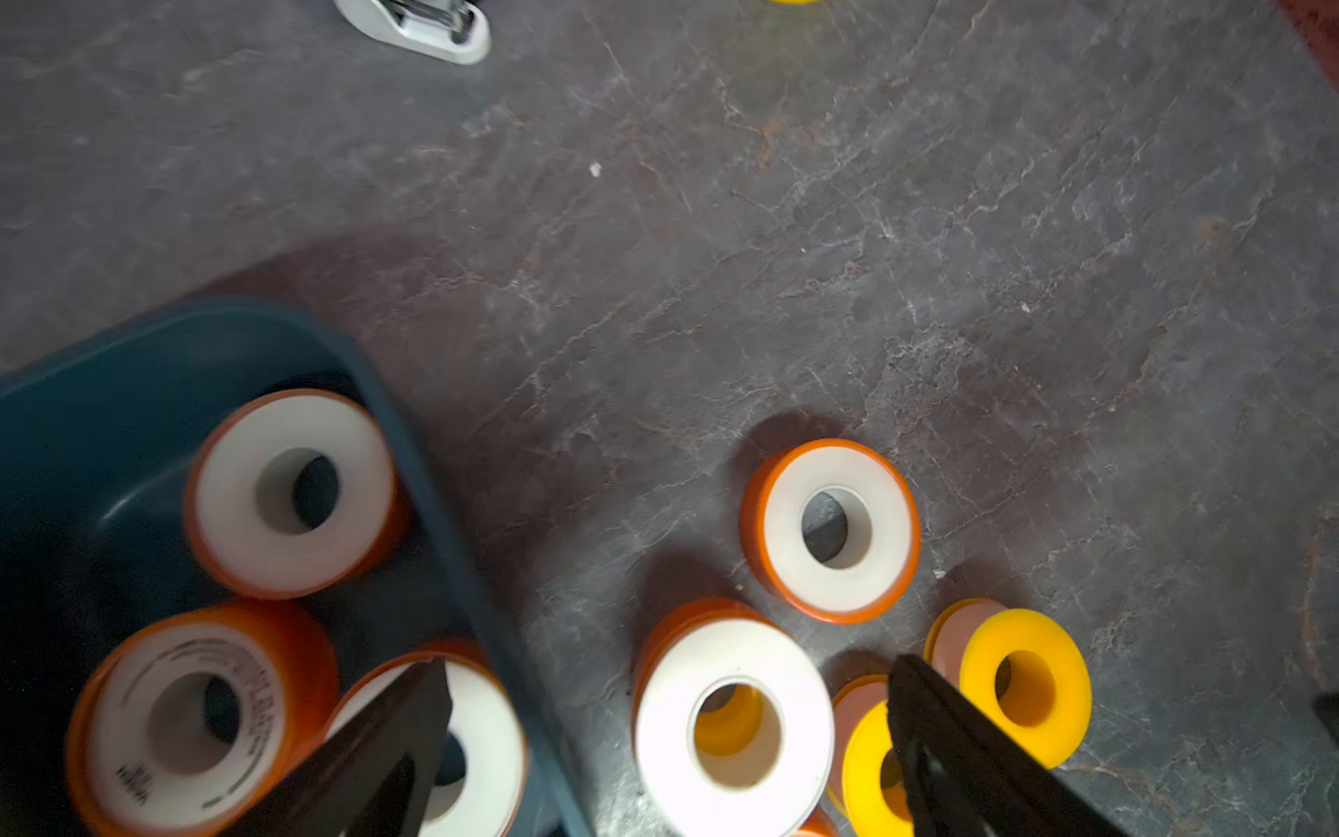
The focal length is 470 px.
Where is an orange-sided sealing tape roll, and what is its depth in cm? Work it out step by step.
Position in the image: (267, 556)
Endpoints: (251, 402), (325, 586)
Apparent size = sqrt((325 - 251)^2 + (586 - 402)^2) = 198 px
True size ≈ 7.0 cm
Distance = focal length * true size / apparent size = 470 * 7.0 / 198 = 16.6 cm
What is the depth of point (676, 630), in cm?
17.1
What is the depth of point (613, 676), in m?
0.200
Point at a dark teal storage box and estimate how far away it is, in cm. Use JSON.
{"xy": [109, 416], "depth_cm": 15.7}
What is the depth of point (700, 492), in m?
0.216
